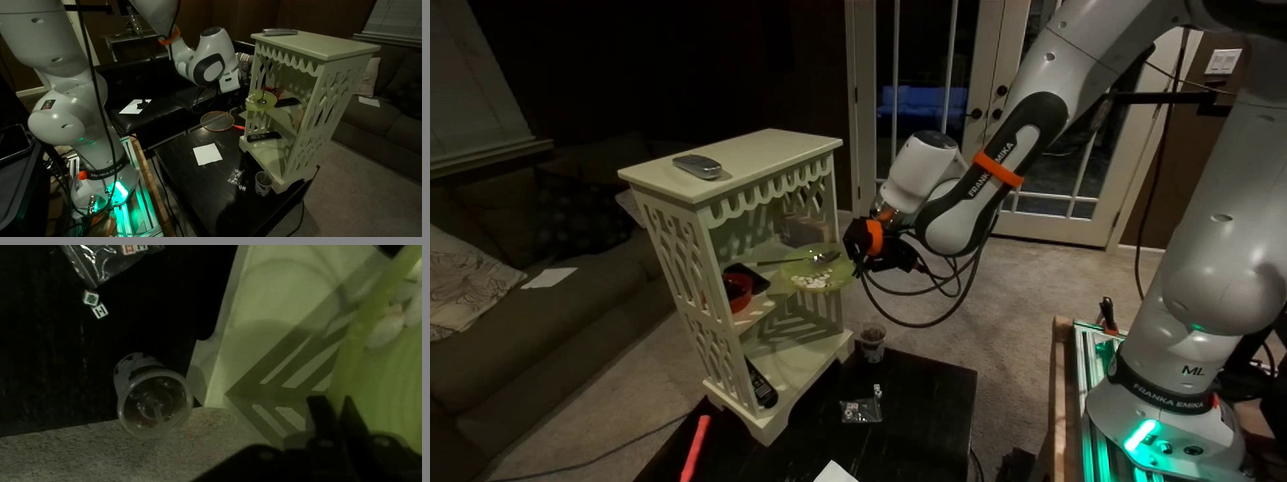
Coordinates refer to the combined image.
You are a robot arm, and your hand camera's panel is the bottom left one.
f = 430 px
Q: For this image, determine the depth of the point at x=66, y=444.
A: About 1152 millimetres from the camera.
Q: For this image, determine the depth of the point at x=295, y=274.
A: About 628 millimetres from the camera.
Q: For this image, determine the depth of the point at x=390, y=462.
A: About 112 millimetres from the camera.
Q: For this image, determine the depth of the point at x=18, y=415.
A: About 645 millimetres from the camera.
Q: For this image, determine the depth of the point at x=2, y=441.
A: About 1086 millimetres from the camera.
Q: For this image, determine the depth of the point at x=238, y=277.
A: About 603 millimetres from the camera.
